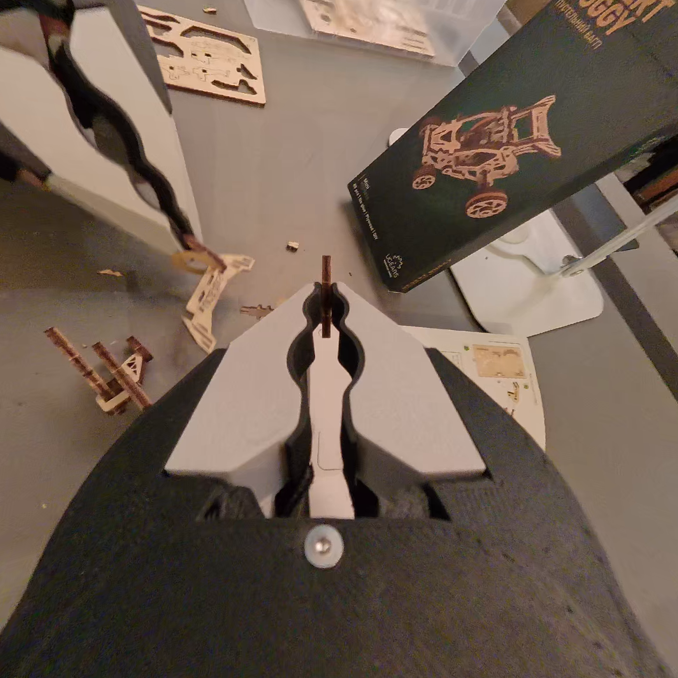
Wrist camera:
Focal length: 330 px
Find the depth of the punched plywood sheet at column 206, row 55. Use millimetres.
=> Approximately 257 mm.
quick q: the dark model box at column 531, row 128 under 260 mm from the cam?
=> Yes.
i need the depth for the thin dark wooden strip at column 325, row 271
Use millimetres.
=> Approximately 141 mm.
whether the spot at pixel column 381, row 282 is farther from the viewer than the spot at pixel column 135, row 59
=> Yes.
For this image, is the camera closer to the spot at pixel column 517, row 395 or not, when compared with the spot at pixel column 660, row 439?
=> Yes.
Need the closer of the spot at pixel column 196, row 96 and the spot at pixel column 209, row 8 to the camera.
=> The spot at pixel column 196, row 96.
